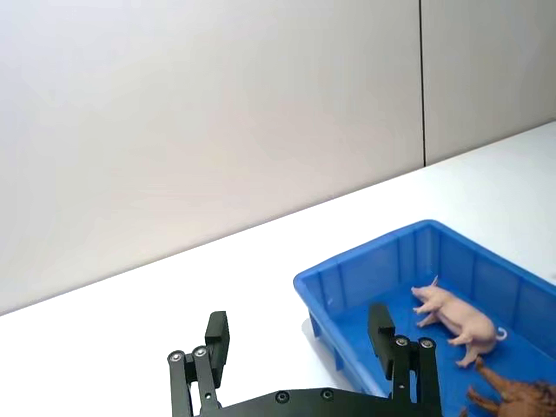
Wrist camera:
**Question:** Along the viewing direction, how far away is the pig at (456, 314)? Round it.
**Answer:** 32 cm

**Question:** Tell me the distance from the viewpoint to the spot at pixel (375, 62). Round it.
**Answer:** 57 cm

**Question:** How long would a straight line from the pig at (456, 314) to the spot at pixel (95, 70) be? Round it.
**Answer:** 52 cm

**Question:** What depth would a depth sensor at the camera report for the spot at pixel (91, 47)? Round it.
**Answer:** 45 cm

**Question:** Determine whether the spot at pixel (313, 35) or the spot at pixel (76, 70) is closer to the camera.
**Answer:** the spot at pixel (76, 70)

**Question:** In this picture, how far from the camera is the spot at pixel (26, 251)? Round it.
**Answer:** 52 cm

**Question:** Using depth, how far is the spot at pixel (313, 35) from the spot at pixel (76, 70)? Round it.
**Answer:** 34 cm

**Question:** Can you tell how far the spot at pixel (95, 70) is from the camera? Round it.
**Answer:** 46 cm

